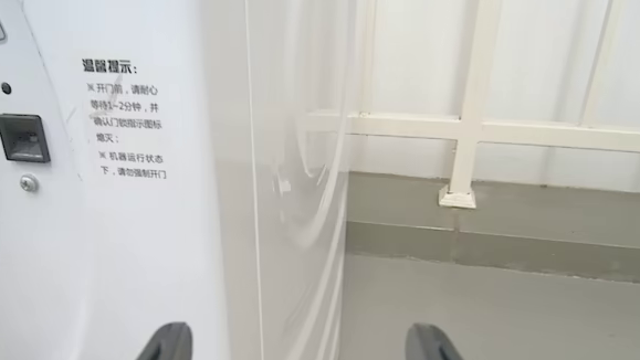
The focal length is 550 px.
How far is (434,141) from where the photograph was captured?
1.09 metres

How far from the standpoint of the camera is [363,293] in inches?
34.99

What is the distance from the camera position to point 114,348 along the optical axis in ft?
0.83

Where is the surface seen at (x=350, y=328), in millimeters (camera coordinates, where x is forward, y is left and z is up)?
(804, -46, -225)

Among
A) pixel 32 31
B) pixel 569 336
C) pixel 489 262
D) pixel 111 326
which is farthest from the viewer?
pixel 489 262

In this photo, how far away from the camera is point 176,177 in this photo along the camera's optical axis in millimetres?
211

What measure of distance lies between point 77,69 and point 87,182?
47 mm

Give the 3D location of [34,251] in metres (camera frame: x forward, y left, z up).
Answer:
(0.262, 0.145, -0.036)

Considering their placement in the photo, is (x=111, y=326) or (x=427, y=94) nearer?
(x=111, y=326)

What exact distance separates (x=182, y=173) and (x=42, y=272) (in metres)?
0.12

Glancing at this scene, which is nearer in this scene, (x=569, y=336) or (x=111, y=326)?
(x=111, y=326)

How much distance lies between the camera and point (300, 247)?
1.246 ft

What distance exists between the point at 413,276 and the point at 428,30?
442 mm

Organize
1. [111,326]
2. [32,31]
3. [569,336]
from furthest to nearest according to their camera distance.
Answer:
[569,336] → [111,326] → [32,31]

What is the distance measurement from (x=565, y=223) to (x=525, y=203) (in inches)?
3.45

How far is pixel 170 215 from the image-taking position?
0.717 feet

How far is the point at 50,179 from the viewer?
0.797ft

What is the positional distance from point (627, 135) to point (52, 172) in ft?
3.27

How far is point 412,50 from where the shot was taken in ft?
3.41

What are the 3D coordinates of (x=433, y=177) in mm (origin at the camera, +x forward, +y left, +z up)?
(1123, -226, 3)

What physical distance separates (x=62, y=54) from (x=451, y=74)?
3.020 ft

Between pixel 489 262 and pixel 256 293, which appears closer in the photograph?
pixel 256 293

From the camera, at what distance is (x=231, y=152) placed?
22.7 centimetres
